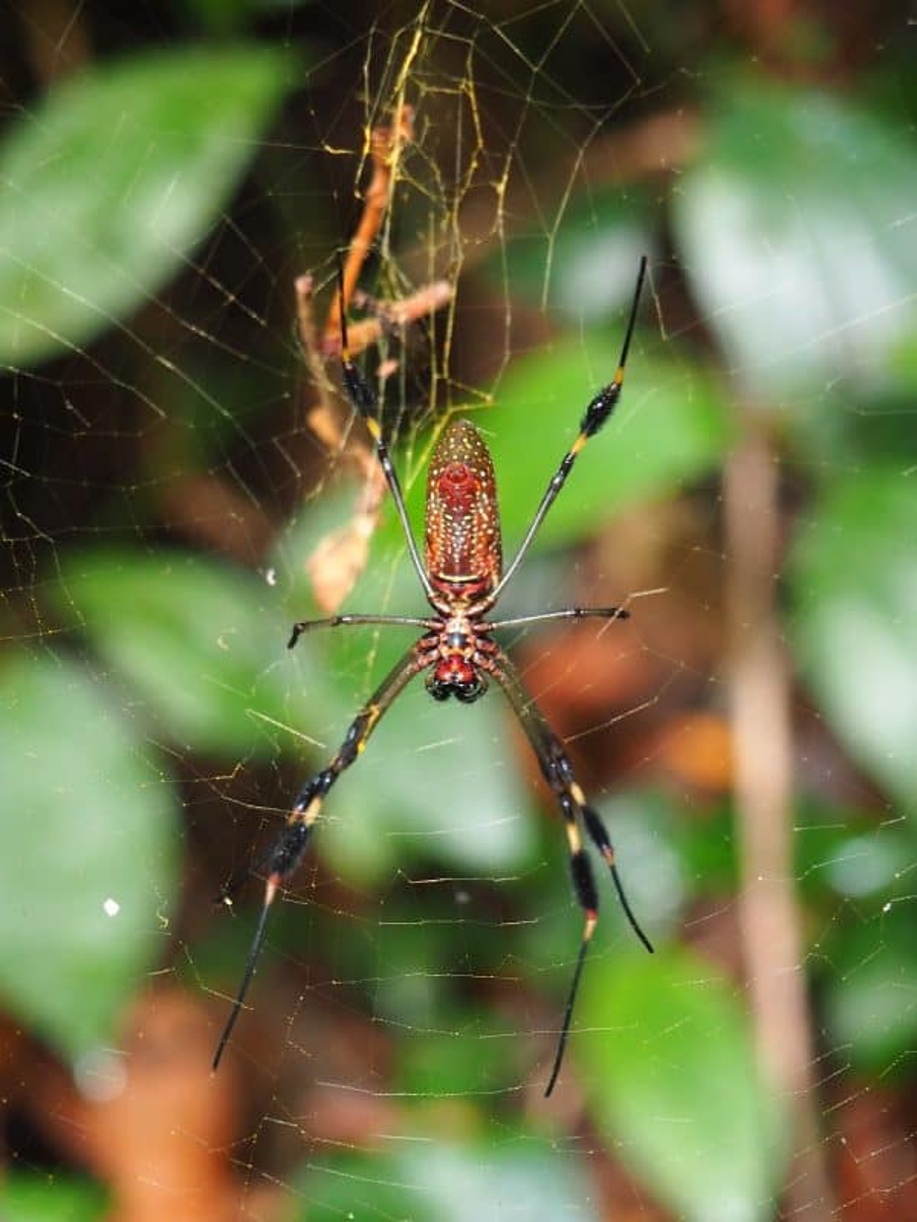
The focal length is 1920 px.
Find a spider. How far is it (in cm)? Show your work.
Pixel: (457, 648)
Edge pixels: (549, 1094), (641, 263)
Apparent size = sqrt((641 - 549)^2 + (1094 - 263)^2) = 836 px
Physical size: about 10.1 cm
Depth = focal length * physical size / apparent size = 1920 * 10.1 / 836 = 23.2 cm
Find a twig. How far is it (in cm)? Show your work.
Pixel: (364, 335)
Edge pixels: (332, 610), (405, 106)
Apparent size = sqrt((405 - 332)^2 + (610 - 106)^2) = 509 px
Physical size: about 6.7 cm
Depth = focal length * physical size / apparent size = 1920 * 6.7 / 509 = 25.3 cm
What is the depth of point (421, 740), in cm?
23.1
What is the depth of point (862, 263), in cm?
24.9
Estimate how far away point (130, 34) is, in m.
0.282
